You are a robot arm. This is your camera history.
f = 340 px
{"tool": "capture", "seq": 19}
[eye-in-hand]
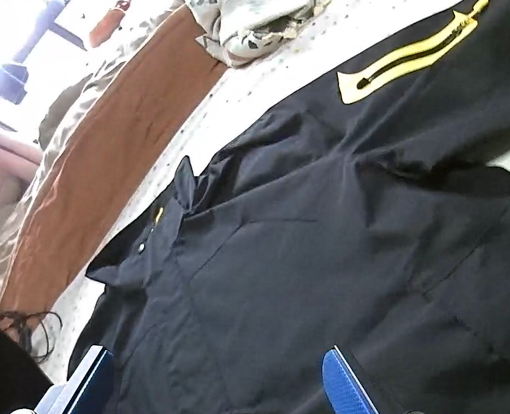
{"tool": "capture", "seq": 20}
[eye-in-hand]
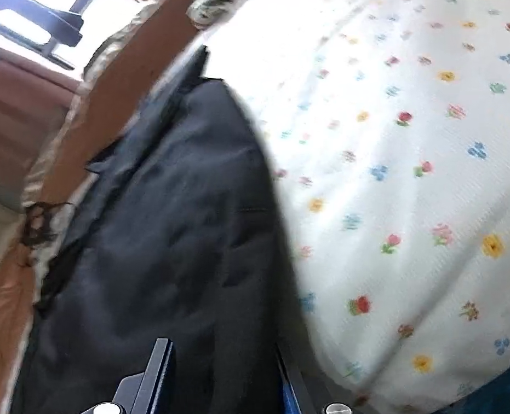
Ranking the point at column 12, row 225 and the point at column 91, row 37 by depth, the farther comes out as the point at column 91, row 37.
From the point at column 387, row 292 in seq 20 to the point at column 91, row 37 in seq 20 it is 241.5 cm.
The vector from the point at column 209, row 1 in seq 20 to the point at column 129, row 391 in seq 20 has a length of 74.5 cm.
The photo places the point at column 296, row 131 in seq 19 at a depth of 33.3 cm.
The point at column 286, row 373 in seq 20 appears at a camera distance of 9.3 cm.
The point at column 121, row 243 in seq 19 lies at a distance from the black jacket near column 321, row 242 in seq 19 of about 35.6 cm.
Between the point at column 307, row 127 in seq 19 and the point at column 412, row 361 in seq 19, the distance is 23.6 cm.
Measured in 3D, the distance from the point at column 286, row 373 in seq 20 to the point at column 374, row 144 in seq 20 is 9.1 cm.
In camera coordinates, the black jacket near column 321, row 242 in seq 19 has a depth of 23.7 cm.
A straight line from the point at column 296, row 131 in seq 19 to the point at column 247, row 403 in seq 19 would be 25.1 cm long.
